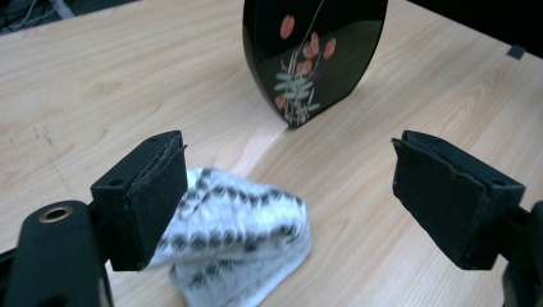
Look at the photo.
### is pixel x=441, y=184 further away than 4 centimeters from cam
Yes

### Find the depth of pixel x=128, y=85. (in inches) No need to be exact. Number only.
13

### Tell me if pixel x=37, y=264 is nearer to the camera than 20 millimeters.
No

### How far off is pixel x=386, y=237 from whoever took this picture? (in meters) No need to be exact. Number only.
0.24

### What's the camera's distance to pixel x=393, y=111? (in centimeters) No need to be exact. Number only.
34

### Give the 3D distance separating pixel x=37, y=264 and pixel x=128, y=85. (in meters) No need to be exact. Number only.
0.32

